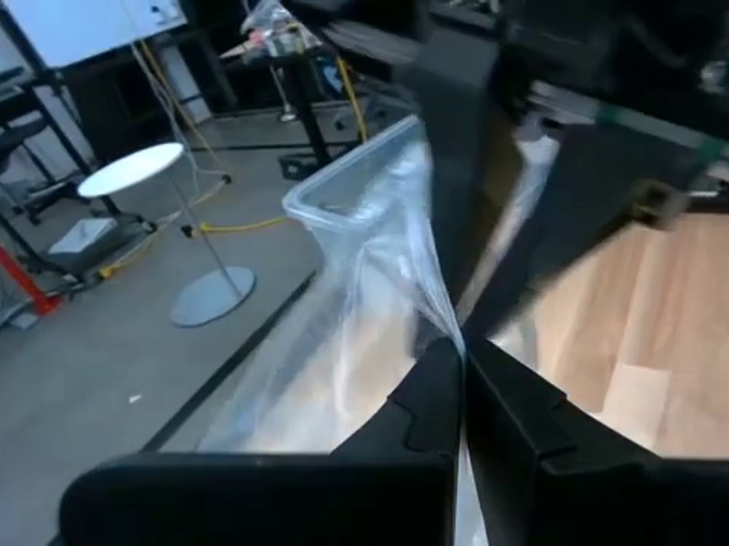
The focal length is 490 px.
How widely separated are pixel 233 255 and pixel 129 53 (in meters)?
2.382

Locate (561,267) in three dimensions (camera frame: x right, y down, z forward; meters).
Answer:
(0.051, -0.001, 0.122)

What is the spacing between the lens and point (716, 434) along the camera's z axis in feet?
1.004

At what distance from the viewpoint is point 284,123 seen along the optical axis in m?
4.355

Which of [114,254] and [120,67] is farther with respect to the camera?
[120,67]

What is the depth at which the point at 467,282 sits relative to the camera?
142mm

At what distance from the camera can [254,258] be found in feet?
8.245

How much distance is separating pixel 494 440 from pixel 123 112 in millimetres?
4448

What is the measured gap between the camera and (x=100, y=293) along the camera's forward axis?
8.874 ft

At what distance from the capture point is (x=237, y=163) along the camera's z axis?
152.22 inches

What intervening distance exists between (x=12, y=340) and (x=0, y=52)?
163.6cm

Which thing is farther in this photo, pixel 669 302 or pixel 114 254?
pixel 114 254

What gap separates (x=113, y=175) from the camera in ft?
6.309

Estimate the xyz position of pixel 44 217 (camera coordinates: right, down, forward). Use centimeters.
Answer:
(-223.3, -38.8, 362.1)

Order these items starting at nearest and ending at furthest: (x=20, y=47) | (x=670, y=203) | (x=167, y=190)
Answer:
(x=670, y=203) → (x=20, y=47) → (x=167, y=190)

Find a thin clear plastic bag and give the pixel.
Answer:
(372,288)

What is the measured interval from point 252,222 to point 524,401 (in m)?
2.912

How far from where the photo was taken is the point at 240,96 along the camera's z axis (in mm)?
4813
